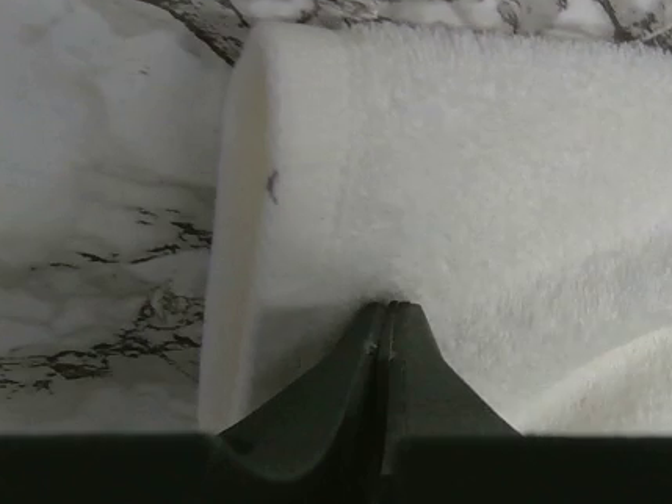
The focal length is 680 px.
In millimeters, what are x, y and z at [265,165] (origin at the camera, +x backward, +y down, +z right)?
(-125, -16, -12)

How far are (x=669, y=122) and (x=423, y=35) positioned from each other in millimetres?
74

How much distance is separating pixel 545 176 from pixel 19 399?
0.380 feet

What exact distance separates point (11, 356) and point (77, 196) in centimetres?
3.1

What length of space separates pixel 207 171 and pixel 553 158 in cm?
7.7

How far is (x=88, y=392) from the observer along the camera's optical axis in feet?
0.439

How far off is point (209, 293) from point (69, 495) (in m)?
0.102

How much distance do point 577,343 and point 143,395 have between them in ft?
0.359

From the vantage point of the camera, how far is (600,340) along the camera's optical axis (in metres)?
0.181

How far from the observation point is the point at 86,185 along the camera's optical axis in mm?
121

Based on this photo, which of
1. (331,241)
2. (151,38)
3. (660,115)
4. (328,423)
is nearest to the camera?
(328,423)

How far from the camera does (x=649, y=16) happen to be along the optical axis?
154 mm

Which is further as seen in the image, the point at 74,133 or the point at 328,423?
the point at 74,133

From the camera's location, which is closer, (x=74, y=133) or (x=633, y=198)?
(x=74, y=133)

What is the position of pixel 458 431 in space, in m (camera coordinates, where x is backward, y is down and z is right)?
(-0.078, 0.021, 0.014)

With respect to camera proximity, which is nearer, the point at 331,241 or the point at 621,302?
the point at 331,241

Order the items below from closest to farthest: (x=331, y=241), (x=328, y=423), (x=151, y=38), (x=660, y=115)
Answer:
(x=328, y=423)
(x=151, y=38)
(x=331, y=241)
(x=660, y=115)

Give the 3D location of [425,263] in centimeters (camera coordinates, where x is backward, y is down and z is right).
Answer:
(-14.8, 0.3, 2.0)

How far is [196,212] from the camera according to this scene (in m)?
0.129

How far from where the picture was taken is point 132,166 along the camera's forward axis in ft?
0.401

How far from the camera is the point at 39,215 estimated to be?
120mm

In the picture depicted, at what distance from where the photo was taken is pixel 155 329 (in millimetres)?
134

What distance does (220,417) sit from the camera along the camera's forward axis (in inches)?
5.59
